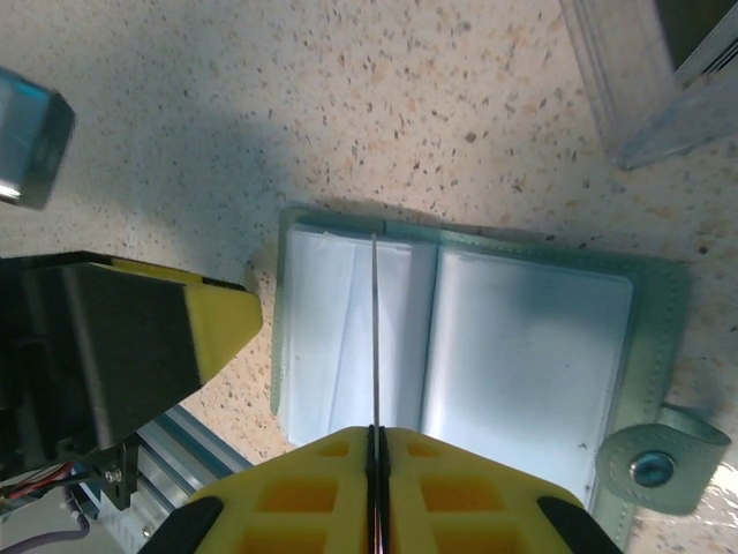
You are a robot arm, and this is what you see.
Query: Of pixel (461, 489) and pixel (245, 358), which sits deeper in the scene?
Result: Pixel (245, 358)
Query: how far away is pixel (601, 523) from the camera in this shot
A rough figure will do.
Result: About 0.14 m
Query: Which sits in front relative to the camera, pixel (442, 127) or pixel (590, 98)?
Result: Pixel (590, 98)
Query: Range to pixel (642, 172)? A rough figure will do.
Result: About 0.13 m
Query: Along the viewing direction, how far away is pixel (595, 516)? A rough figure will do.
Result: About 0.14 m
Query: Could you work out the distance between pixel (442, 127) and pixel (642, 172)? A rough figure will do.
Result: About 0.07 m
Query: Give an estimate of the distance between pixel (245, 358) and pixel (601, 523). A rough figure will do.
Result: About 0.18 m
